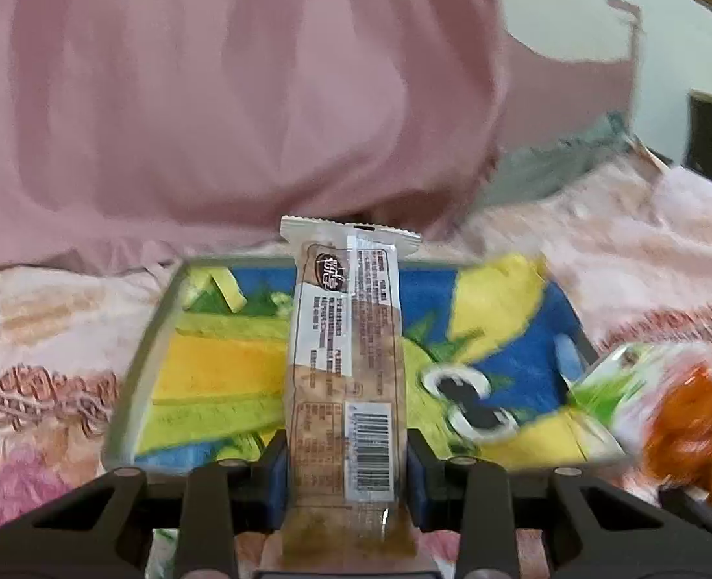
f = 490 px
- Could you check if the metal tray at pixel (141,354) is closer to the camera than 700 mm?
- Yep.
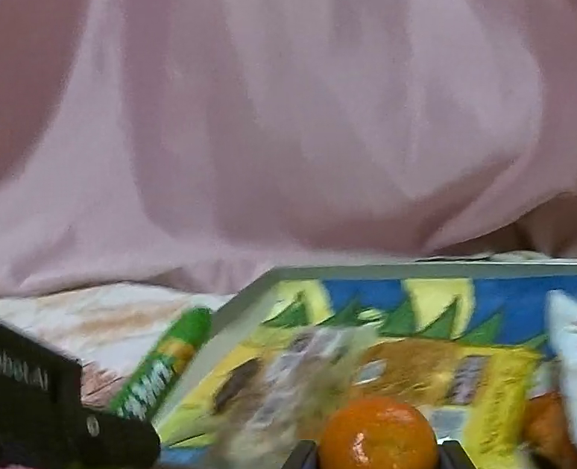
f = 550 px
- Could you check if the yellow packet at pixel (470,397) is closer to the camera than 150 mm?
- Nope.
